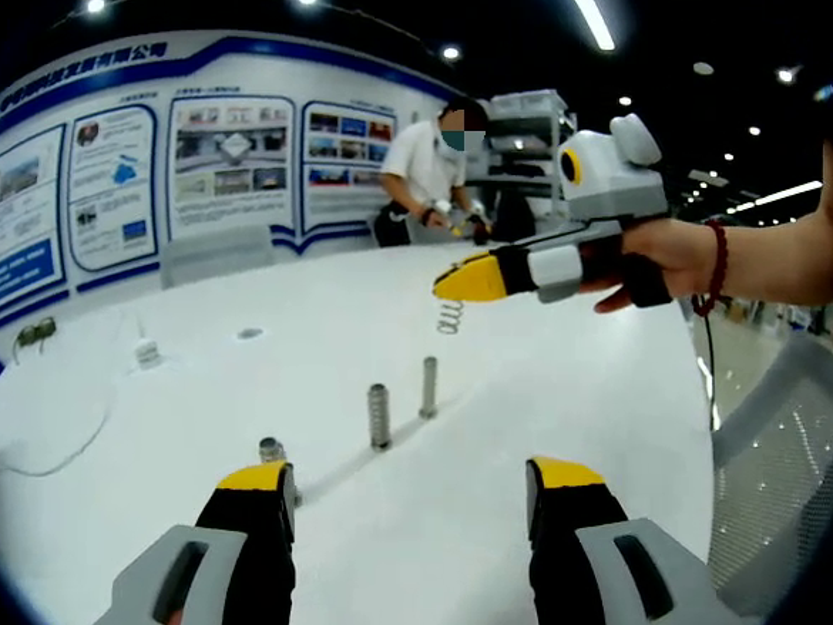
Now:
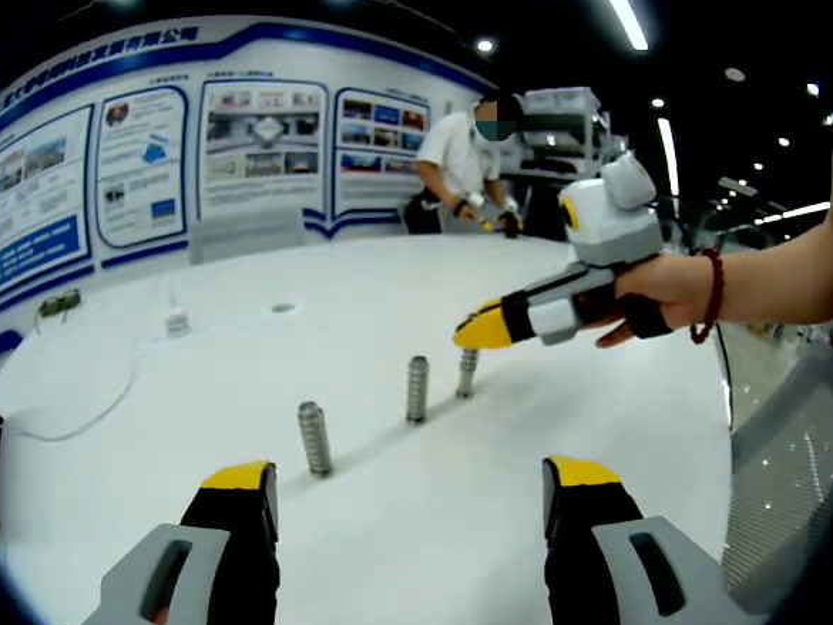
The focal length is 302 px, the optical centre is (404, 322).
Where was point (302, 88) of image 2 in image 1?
[269, 103]
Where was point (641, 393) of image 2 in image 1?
[616, 398]
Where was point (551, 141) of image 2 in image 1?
[519, 145]
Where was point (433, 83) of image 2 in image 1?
[399, 92]
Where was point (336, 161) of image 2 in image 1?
[304, 176]
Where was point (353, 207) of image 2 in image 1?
[322, 221]
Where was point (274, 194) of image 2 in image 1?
[243, 211]
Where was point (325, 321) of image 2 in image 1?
[292, 344]
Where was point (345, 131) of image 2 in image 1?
[312, 145]
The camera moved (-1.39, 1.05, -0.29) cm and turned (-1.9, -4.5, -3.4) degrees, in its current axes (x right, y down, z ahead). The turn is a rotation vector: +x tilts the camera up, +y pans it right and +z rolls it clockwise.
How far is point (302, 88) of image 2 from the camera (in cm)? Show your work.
In image 1: (269, 103)
Lens distortion: too large to triangulate
Depth by eye ≈ 163.6 cm
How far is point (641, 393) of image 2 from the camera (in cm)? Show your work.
In image 1: (616, 398)
Lens distortion: too large to triangulate
Depth by eye ≈ 25.3 cm
